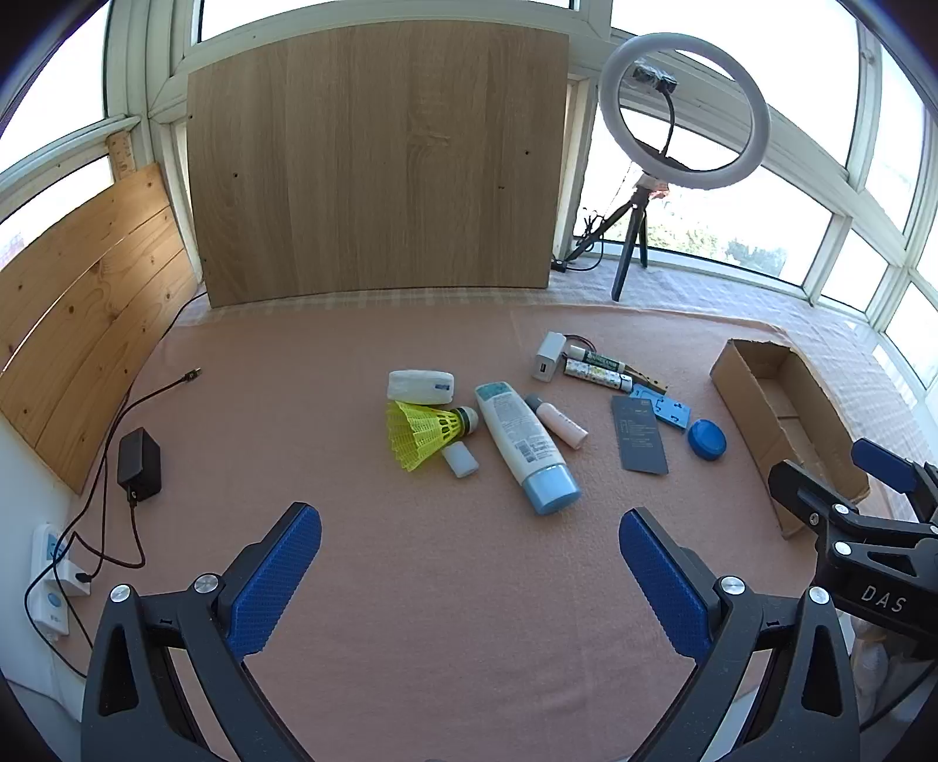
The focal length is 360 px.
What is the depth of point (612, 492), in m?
0.308
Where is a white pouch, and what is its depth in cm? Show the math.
Location: (421, 387)
Edges: (388, 385), (454, 389)
Size in the image = √((454 − 388)² + (389 − 385)²) = 66 px
Physical size ≈ 5.6 cm
Depth = focal length × physical size / size in the image = 360 × 5.6 / 66 = 30.5 cm
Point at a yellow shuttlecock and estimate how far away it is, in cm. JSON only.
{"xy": [425, 434], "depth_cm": 29.1}
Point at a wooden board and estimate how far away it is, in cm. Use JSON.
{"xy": [376, 165], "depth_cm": 39.7}
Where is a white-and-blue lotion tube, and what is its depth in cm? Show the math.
Location: (525, 446)
Edges: (503, 458), (547, 431)
Size in the image = √((547 − 503)² + (458 − 431)²) = 52 px
Physical size ≈ 4.6 cm
Depth = focal length × physical size / size in the image = 360 × 4.6 / 52 = 31.8 cm
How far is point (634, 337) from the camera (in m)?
0.468
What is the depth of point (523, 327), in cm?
46.1
